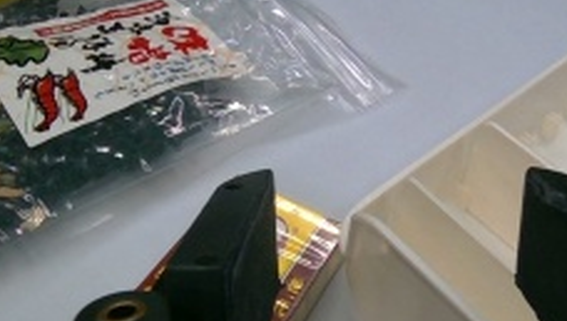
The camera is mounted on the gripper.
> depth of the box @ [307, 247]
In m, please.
0.225 meters
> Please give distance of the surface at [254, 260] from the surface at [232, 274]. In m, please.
0.011 meters
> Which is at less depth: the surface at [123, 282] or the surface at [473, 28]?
the surface at [123, 282]
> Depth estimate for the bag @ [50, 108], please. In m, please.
0.281 meters
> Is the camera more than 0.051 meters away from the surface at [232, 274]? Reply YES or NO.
YES
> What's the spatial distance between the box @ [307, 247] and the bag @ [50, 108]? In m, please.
0.148 meters
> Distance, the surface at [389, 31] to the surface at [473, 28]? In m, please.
0.059 meters
